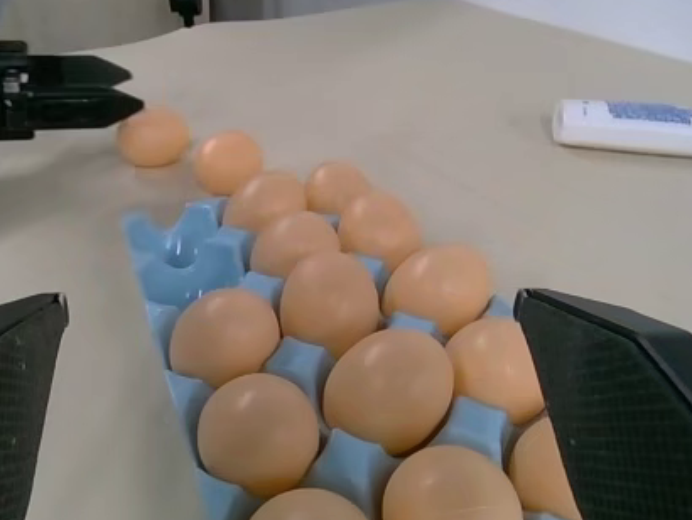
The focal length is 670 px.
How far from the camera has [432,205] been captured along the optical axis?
0.43 meters

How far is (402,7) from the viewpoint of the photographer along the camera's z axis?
902 millimetres

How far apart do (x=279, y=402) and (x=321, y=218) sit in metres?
0.12

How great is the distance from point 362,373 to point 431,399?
0.02m

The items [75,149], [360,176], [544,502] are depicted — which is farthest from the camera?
[75,149]

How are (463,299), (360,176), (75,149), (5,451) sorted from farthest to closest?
(75,149), (360,176), (463,299), (5,451)

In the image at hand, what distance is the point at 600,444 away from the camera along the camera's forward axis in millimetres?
86

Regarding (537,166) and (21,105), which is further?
(537,166)

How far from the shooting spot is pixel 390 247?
0.31m

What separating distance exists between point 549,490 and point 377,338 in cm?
7.2

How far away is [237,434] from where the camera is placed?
0.21m

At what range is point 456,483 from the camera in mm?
195

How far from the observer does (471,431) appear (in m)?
0.22

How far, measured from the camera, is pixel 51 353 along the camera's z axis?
0.290 feet

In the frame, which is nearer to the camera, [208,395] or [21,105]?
[208,395]

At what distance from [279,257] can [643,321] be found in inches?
8.55

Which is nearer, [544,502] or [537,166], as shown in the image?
[544,502]

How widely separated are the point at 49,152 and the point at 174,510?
0.34 metres

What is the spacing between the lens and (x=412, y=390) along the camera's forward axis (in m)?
0.23

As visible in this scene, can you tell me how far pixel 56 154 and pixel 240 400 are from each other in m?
0.34

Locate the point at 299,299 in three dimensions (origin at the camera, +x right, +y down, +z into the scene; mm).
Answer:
(-19, 16, 264)

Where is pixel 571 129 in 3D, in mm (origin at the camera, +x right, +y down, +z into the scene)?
(161, -95, 500)

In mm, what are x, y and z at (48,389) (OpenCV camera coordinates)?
(-42, 18, 90)
